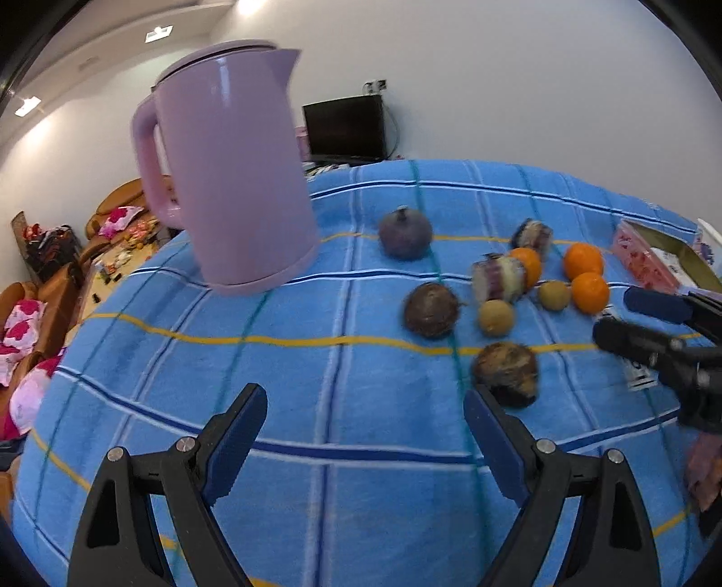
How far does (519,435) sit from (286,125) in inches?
10.33

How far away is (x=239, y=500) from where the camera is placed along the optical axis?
10.6cm

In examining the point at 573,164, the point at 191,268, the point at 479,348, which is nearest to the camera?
the point at 479,348

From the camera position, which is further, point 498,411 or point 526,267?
point 526,267

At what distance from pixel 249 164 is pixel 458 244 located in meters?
0.214

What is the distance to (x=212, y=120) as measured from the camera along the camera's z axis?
0.147 m

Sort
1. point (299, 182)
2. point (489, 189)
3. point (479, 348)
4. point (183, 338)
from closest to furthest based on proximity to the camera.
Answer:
point (479, 348) < point (183, 338) < point (299, 182) < point (489, 189)

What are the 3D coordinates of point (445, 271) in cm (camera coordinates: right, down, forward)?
(7.3, -3.6, 23.8)

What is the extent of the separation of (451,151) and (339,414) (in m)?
1.616

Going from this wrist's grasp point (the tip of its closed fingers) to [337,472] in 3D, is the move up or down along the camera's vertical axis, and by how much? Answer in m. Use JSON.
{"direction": "down", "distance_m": 0.044}

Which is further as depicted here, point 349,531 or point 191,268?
point 191,268

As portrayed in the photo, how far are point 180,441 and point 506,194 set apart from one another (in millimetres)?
383

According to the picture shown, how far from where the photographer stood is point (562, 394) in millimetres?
135

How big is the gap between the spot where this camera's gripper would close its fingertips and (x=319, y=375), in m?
0.044

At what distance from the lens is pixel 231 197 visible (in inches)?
7.52

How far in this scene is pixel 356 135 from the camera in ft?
5.120

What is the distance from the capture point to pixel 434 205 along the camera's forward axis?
0.301 m

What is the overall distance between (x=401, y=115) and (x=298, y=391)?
5.875 feet

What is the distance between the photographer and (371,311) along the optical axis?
20.5cm

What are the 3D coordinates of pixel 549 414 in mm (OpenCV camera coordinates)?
(108, 60, 127)

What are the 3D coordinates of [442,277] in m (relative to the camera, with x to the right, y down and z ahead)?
(0.067, -0.028, 0.229)

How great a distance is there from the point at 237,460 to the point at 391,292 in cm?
17.0

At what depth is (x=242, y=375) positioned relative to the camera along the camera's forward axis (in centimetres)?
17.0

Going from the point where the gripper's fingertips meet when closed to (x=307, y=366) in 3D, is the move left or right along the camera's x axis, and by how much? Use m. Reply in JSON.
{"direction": "left", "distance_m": 0.035}

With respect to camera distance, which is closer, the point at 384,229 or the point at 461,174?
the point at 384,229

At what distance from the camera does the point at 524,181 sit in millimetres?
300

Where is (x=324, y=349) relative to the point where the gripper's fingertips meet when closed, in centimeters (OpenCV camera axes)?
(-2.6, -1.0, 5.0)
